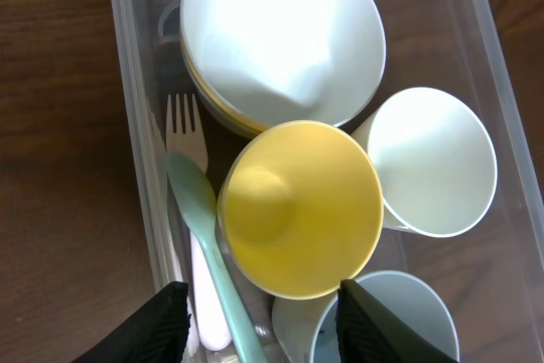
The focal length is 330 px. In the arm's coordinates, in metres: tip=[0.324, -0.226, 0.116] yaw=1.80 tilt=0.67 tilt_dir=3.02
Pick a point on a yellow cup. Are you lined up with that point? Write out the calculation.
Yellow cup: at (331, 208)
Going straight down, the gripper lands at: (202, 264)
Gap right in the image ≈ 0.056 m
Gap up in the image ≈ 0.032 m
Image right, in the arm's axes = (cos(yaw), sin(yaw)) = (cos(1.80), sin(1.80)) = (-0.227, 0.974)
Image up, in the arm's axes = (-sin(yaw), cos(yaw)) = (-0.974, -0.227)
Move = gap right × image right + gap up × image up = 0.056 × (-0.227, 0.974) + 0.032 × (-0.974, -0.227) = (-0.044, 0.047) m
Target = tip + move = (0.324, -0.226) + (-0.044, 0.047) = (0.280, -0.179) m
Length of the move = √((-0.044)² + 0.047²) = 0.064 m
Lined up (within 0.02 m)? 0.064 ≥ 0.02, so no
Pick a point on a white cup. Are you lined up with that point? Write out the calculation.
White cup: at (424, 139)
Going straight down, the gripper lands at: (202, 264)
Gap right in the image ≈ 0.125 m
Gap up in the image ≈ 0.078 m
Image right, in the arm's axes = (cos(yaw), sin(yaw)) = (cos(1.80), sin(1.80)) = (-0.227, 0.974)
Image up, in the arm's axes = (-sin(yaw), cos(yaw)) = (-0.974, -0.227)
Move = gap right × image right + gap up × image up = 0.125 × (-0.227, 0.974) + 0.078 × (-0.974, -0.227) = (-0.104, 0.104) m
Target = tip + move = (0.324, -0.226) + (-0.104, 0.104) = (0.220, -0.122) m
Length of the move = √((-0.104)² + 0.104²) = 0.147 m
Lined up (within 0.02 m)? 0.147 ≥ 0.02, so no
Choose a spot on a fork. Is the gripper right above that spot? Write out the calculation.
Fork: at (184, 139)
Going straight down, the gripper lands at: (202, 264)
Gap right in the image ≈ -0.015 m
Gap up in the image ≈ 0.082 m
Image right, in the arm's axes = (cos(yaw), sin(yaw)) = (cos(1.80), sin(1.80)) = (-0.227, 0.974)
Image up, in the arm's axes = (-sin(yaw), cos(yaw)) = (-0.974, -0.227)
Move = gap right × image right + gap up × image up = -0.015 × (-0.227, 0.974) + 0.082 × (-0.974, -0.227) = (-0.076, -0.033) m
Target = tip + move = (0.324, -0.226) + (-0.076, -0.033) = (0.248, -0.259) m
Length of the move = √((-0.076)² + (-0.033)²) = 0.083 m
Lined up (within 0.02 m)? 0.083 ≥ 0.02, so no
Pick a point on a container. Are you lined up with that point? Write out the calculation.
Container: at (489, 268)
Going straight down, the gripper lands at: (202, 264)
Gap right in the image ≈ 0.240 m
Gap up in the image ≈ -0.007 m
Image right, in the arm's axes = (cos(yaw), sin(yaw)) = (cos(1.80), sin(1.80)) = (-0.227, 0.974)
Image up, in the arm's axes = (-sin(yaw), cos(yaw)) = (-0.974, -0.227)
Move = gap right × image right + gap up × image up = 0.240 × (-0.227, 0.974) + (-0.007) × (-0.974, -0.227) = (-0.048, 0.235) m
Target = tip + move = (0.324, -0.226) + (-0.048, 0.235) = (0.276, 0.009) m
Length of the move = √((-0.048)² + 0.235²) = 0.240 m
Lined up (within 0.02 m)? 0.240 ≥ 0.02, so no
